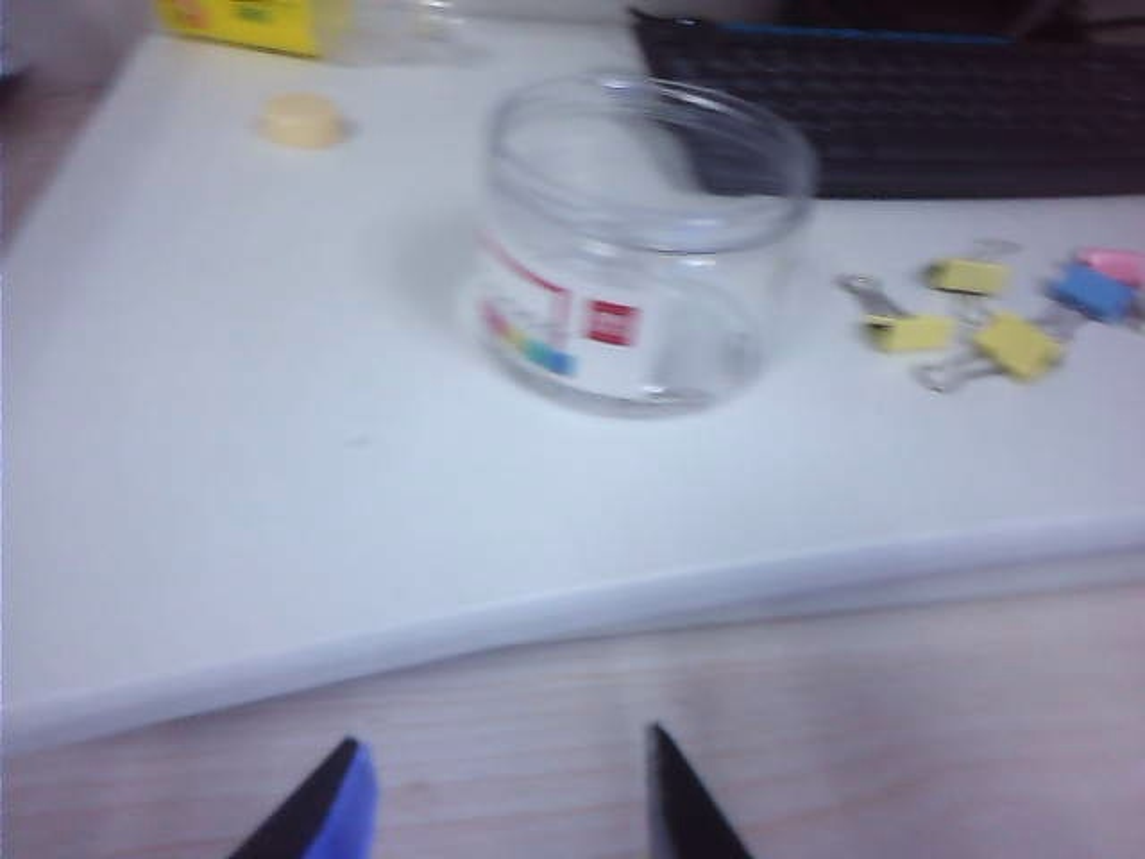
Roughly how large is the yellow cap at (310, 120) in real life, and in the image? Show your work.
Actual size: about 3.3 cm
Edges: (262, 120), (340, 120)
Size in pixels = 340 - 262 = 78 px
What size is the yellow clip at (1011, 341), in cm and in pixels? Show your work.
Actual size: about 2.5 cm
Edges: (988, 324), (1047, 368)
Size in pixels = sqrt((1047 - 988)^2 + (368 - 324)^2) = 74 px
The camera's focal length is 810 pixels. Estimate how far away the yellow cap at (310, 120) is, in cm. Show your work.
Depth = focal length * actual size / size in pixels = 810 * 3.3 / 78 = 34.3 cm
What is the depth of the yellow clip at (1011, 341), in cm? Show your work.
Depth = focal length * actual size / size in pixels = 810 * 2.5 / 74 = 27.4 cm
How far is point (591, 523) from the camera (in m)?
0.213
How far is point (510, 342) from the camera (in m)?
0.245
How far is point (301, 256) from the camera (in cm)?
29.1
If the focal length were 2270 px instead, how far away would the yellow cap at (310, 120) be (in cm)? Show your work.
Depth = focal length * actual size / size in pixels = 2270 * 3.3 / 78 = 96.0 cm
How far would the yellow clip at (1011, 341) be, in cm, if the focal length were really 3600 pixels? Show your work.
Depth = focal length * actual size / size in pixels = 3600 * 2.5 / 74 = 121.6 cm
